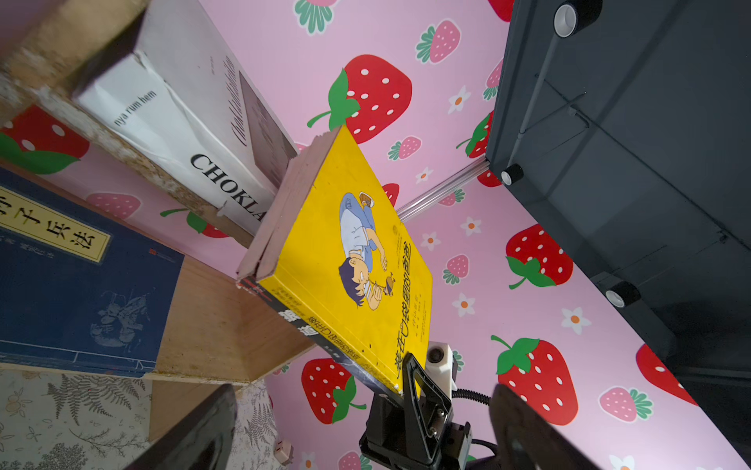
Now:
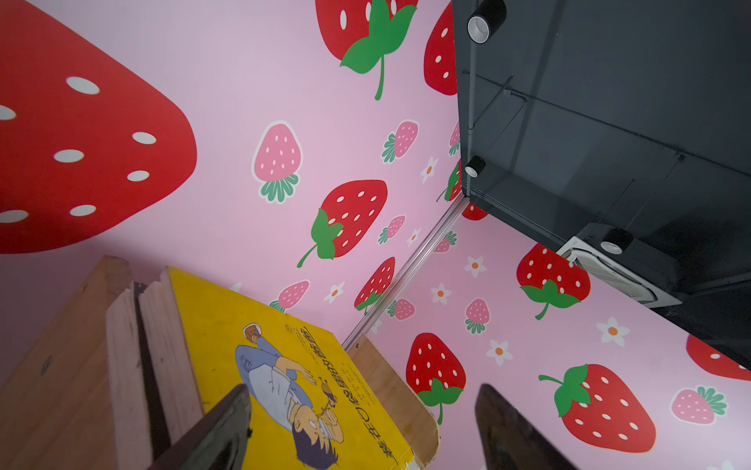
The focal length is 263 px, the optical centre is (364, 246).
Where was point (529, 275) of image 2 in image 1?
[518, 249]
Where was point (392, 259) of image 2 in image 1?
[397, 186]
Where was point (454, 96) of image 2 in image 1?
[506, 25]
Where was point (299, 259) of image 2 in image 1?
[312, 118]
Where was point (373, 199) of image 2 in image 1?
[396, 96]
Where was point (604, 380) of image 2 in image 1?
[549, 357]
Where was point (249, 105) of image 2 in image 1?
out of view
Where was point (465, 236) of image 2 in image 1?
[472, 198]
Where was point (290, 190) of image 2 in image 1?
[322, 26]
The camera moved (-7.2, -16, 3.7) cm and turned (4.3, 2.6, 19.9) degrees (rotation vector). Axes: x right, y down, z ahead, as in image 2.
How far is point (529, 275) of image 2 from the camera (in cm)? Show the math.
Same point in image 1: (518, 249)
Lens distortion: small
With the camera's turn undone = (518, 249) rotated by (-4.3, -2.6, -19.9) degrees = (498, 219)
Disparity in y = 219 - 275 = -56 px
Pixels from centre = 219 - 246 = -27 px
Depth = (focal length × move down - pixels from centre × move ahead) / disparity = (263 × (-16) - (-27) × 3.7) / (-56) = (-4208 - (-99.9)) / (-56) = -4108.1 / (-56) = 73.4 cm
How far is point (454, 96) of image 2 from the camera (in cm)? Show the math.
Same point in image 1: (506, 25)
Lens distortion: small, but non-square pixels can throw off triangulation
Estimated depth ≈ 53.0 cm
